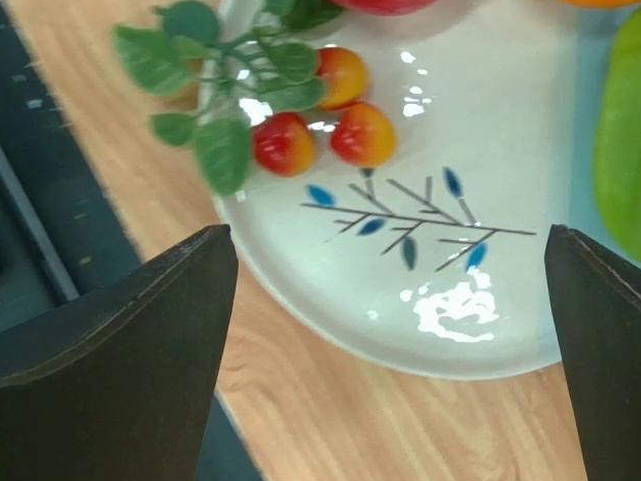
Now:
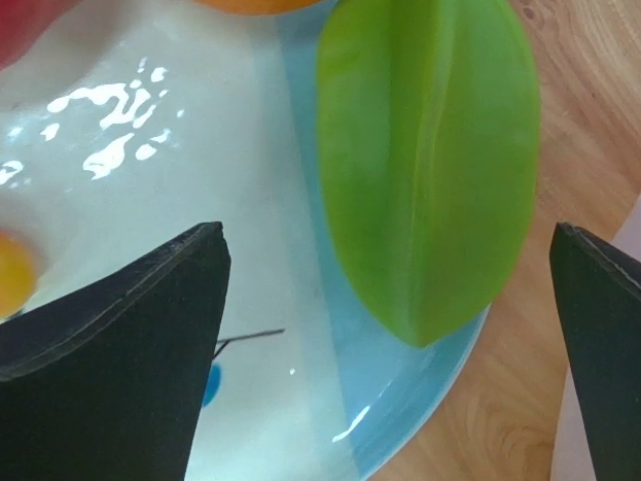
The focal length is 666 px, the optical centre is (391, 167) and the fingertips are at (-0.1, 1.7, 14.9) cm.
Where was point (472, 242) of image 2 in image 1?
out of view
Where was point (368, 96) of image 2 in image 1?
out of view
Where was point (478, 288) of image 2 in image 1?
out of view
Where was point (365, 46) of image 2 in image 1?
out of view
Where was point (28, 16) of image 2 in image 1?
out of view
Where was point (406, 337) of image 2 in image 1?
[633, 252]
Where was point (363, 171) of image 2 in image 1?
[631, 129]
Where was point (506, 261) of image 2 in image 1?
out of view
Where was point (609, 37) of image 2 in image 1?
out of view
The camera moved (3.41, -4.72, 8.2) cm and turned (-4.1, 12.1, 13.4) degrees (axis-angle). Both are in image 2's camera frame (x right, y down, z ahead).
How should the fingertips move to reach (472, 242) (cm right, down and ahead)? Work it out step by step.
Same point in image 1: out of view, so can't triangulate
Depth by eye ≈ 15.6 cm
Right of the camera = (x - centre x) · depth / focal length = (472 - 391) · 15.6 / 666 = 1.9 cm
Down from the camera = (y - centre y) · depth / focal length = (242 - 167) · 15.6 / 666 = 1.8 cm
Offset = (right, down, depth) - fingertips = (1.9, 1.8, 15.6) - (-0.1, 1.7, 14.9) = (2.0, 0.1, 0.7) cm
If I closed now, would that point be between the fingertips? yes
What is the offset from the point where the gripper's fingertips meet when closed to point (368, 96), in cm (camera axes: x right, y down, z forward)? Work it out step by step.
Same point in image 1: out of view, so can't triangulate
Depth by eye ≈ 15.8 cm
Right of the camera = (x - centre x) · depth / focal length = (368 - 391) · 15.8 / 666 = -0.5 cm
Down from the camera = (y - centre y) · depth / focal length = (96 - 167) · 15.8 / 666 = -1.7 cm
Offset = (right, down, depth) - fingertips = (-0.5, -1.7, 15.8) - (-0.1, 1.7, 14.9) = (-0.4, -3.4, 0.9) cm
If I closed now, would that point be between the fingertips? no
